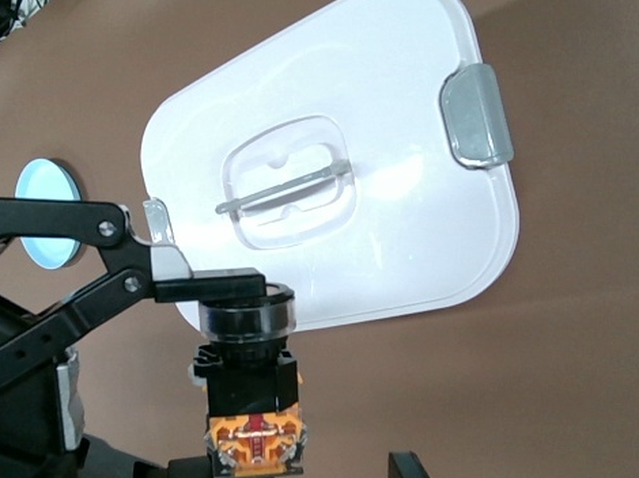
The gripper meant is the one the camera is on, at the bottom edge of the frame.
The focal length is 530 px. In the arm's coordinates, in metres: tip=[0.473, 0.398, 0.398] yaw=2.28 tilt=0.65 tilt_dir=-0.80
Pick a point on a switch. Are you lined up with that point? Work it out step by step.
Switch: at (253, 399)
Where the gripper would land if it went straight down: (516, 281)
Gap right in the image ≈ -0.020 m
Gap up in the image ≈ 0.004 m
Image right, in the arm's axes = (cos(yaw), sin(yaw)) = (cos(2.28), sin(2.28)) = (-0.651, 0.759)
Image up, in the arm's axes = (-sin(yaw), cos(yaw)) = (-0.759, -0.651)
Move = gap right × image right + gap up × image up = -0.020 × (-0.651, 0.759) + 0.004 × (-0.759, -0.651) = (0.010, -0.018) m
Goal = tip + move = (0.473, 0.398) + (0.010, -0.018) = (0.483, 0.380) m
Distance to move = √(0.010² + (-0.018)²) = 0.021 m
Lined up (within 0.02 m)? 0.021 ≥ 0.02, so no
